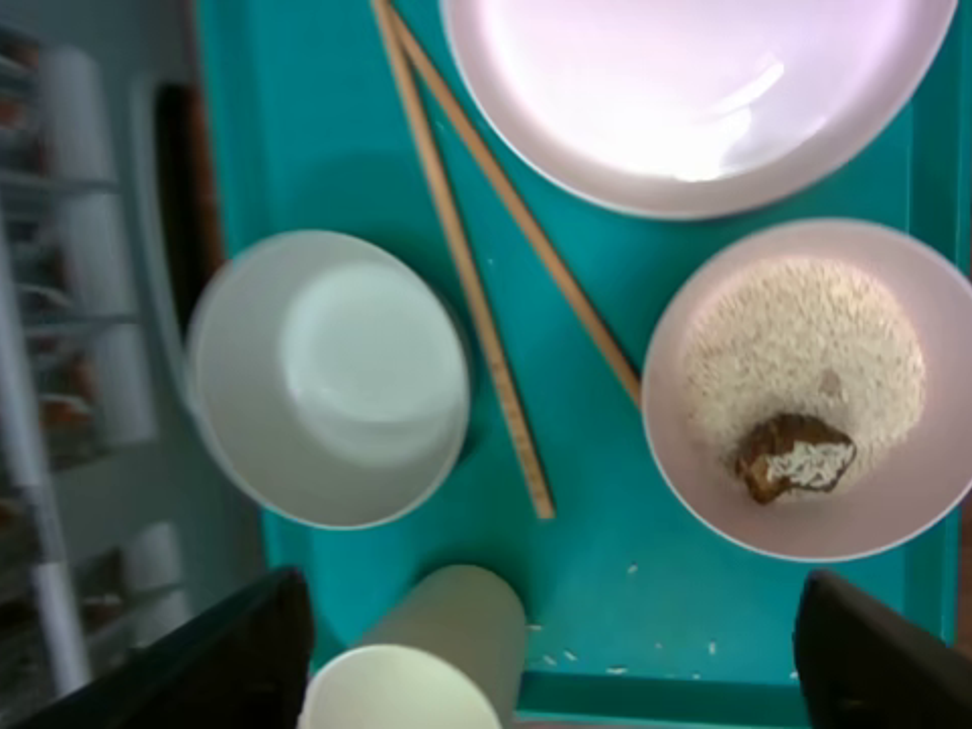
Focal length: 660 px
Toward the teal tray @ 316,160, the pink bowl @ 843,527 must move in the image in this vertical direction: up.
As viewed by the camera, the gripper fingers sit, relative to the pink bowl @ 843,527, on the left.
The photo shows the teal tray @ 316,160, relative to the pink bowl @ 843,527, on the left.
